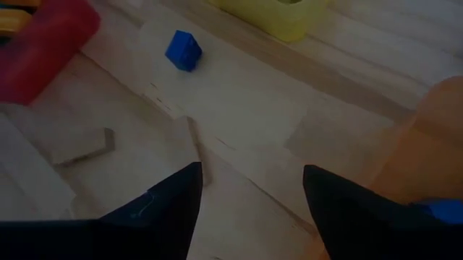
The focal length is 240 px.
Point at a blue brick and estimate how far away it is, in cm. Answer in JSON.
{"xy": [184, 53], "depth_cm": 25.0}
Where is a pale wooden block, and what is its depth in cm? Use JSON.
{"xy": [87, 144], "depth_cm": 27.2}
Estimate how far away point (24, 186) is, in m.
0.297
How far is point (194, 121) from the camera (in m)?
0.261
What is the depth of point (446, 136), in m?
0.202
